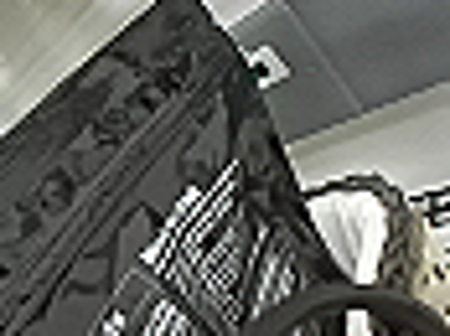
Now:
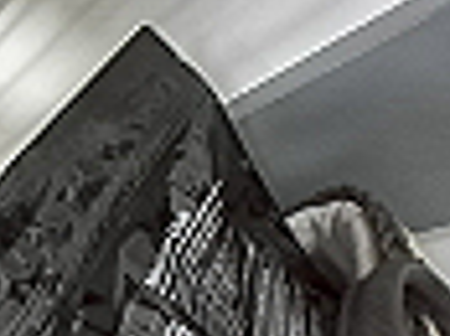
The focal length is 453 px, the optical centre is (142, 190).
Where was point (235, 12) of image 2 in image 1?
out of view
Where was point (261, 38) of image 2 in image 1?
out of view
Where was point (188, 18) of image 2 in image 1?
out of view
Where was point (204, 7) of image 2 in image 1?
out of view
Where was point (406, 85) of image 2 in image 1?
out of view
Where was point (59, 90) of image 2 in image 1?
out of view
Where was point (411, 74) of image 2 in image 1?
out of view
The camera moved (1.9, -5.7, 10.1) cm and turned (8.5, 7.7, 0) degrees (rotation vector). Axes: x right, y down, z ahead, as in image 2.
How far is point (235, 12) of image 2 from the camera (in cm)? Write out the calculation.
Same point in image 1: out of view, so can't triangulate
Estimated depth ≈ 25.2 cm
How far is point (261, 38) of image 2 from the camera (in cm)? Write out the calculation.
Same point in image 1: out of view, so can't triangulate
Estimated depth ≈ 25.5 cm
